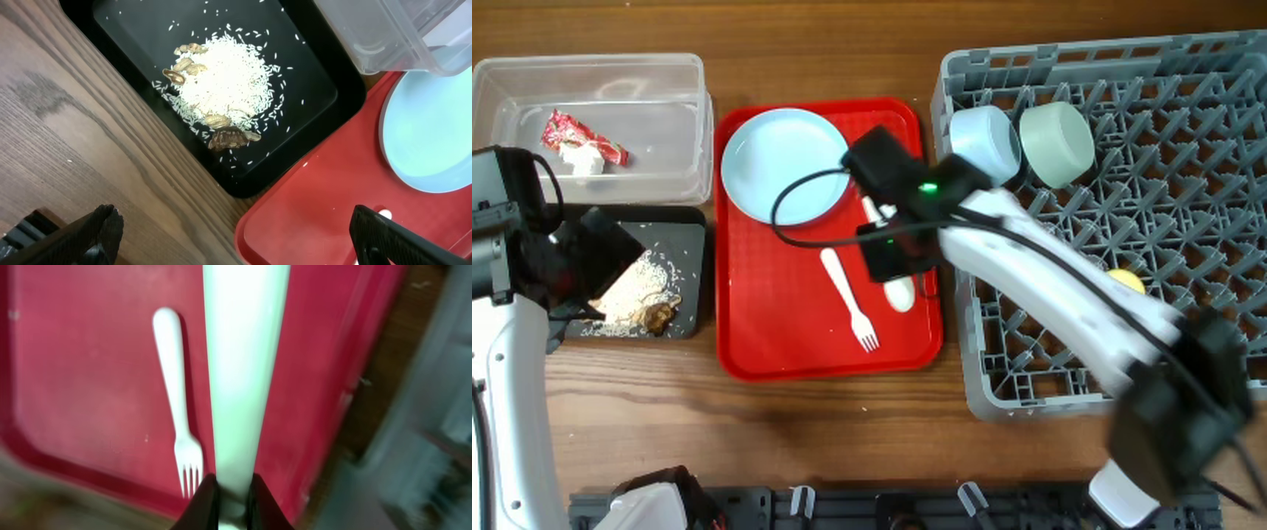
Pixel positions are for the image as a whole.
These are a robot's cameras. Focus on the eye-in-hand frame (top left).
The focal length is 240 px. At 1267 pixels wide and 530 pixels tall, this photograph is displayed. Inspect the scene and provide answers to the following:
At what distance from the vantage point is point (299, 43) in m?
0.270

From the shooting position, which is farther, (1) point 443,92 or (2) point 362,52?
(1) point 443,92

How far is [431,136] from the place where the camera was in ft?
1.027

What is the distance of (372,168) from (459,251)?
20.5 cm

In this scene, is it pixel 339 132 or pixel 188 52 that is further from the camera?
pixel 339 132

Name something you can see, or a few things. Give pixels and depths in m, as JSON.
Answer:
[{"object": "black tray", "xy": [148, 44], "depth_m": 0.251}]

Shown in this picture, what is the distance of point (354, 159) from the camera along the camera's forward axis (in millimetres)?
307

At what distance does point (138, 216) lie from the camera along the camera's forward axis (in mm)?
290

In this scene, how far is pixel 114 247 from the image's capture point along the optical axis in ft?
0.299

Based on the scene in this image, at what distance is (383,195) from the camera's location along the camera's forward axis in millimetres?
323

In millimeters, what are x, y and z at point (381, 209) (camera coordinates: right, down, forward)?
(199, 106, 325)

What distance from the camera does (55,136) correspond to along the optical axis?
0.261 metres

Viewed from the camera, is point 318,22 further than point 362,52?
No

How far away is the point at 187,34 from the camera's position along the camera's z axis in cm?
25.4

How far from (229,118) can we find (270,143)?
5.9 centimetres

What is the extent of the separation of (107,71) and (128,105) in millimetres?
41

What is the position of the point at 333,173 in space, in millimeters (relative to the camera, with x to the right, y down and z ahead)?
(125, 52, 307)

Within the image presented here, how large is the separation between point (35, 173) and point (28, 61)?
0.402ft
